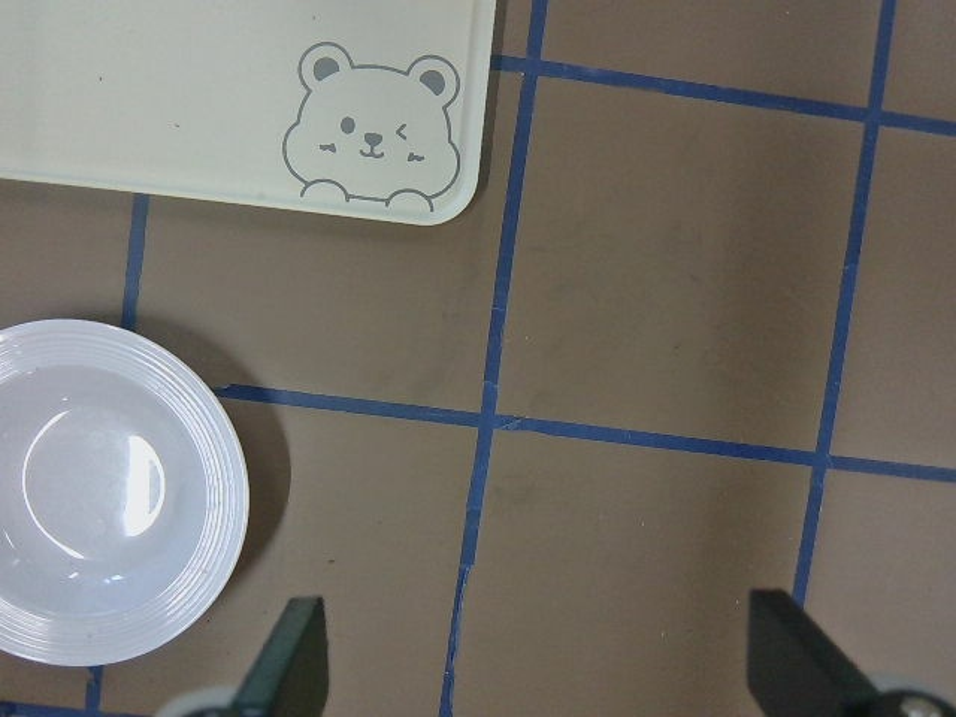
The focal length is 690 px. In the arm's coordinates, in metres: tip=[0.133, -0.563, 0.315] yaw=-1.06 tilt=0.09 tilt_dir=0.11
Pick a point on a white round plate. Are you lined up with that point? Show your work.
White round plate: at (124, 489)
Spot straight below the gripper: (484, 438)
Error right in the picture ~ -0.244 m
Error up in the picture ~ -0.029 m
Picture right, in the arm's axes = (cos(yaw), sin(yaw)) = (cos(-1.06), sin(-1.06)) = (0.489, -0.872)
Picture up, in the arm's axes = (-sin(yaw), cos(yaw)) = (0.872, 0.489)
Move = error right * picture right + error up * picture up = -0.244 * (0.489, -0.872) + (-0.029) * (0.872, 0.489) = (-0.145, 0.199) m
Target = tip + move = (0.133, -0.563) + (-0.145, 0.199) = (-0.012, -0.364) m
Length of the move = sqrt((-0.145)**2 + 0.199**2) = 0.246 m
Lined up (within 0.02 m)? 0.246 >= 0.02, so no
